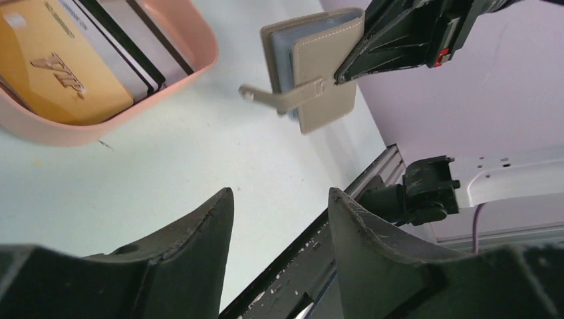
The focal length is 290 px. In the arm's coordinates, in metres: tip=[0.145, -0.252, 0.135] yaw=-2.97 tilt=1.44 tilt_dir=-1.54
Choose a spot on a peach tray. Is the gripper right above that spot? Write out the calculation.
Peach tray: pixel (177, 14)
Where the gripper would land: (159, 236)
Error right in the picture ≈ -0.041 m (measured parallel to the ground, though from here the point appears right of the landing spot)
Error up in the picture ≈ 0.213 m
Picture right, in the arm's axes = (cos(yaw), sin(yaw)) = (cos(-2.97), sin(-2.97)) = (-0.985, -0.171)
Picture up, in the arm's axes = (-sin(yaw), cos(yaw)) = (0.171, -0.985)
Move = error right × picture right + error up × picture up = -0.041 × (-0.985, -0.171) + 0.213 × (0.171, -0.985) = (0.077, -0.203) m
Goal = tip + move = (0.145, -0.252) + (0.077, -0.203) = (0.222, -0.455) m
Length of the move = √(0.077² + (-0.203)²) = 0.217 m
Lined up (within 0.02 m)? 0.217 ≥ 0.02, so no
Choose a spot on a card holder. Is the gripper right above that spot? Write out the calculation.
Card holder: pixel (310, 41)
Where the gripper would land: (159, 236)
Error right in the picture ≈ 0.020 m
Error up in the picture ≈ 0.126 m
Picture right, in the arm's axes = (cos(yaw), sin(yaw)) = (cos(-2.97), sin(-2.97)) = (-0.985, -0.171)
Picture up, in the arm's axes = (-sin(yaw), cos(yaw)) = (0.171, -0.985)
Move = error right × picture right + error up × picture up = 0.020 × (-0.985, -0.171) + 0.126 × (0.171, -0.985) = (0.002, -0.128) m
Goal = tip + move = (0.145, -0.252) + (0.002, -0.128) = (0.147, -0.380) m
Length of the move = √(0.002² + (-0.128)²) = 0.128 m
Lined up (within 0.02 m)? 0.128 ≥ 0.02, so no
